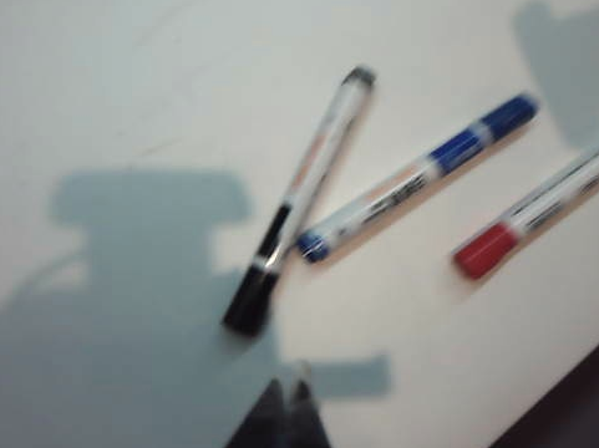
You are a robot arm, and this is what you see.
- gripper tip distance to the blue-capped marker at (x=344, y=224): 17.6 cm
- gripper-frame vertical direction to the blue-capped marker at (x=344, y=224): down
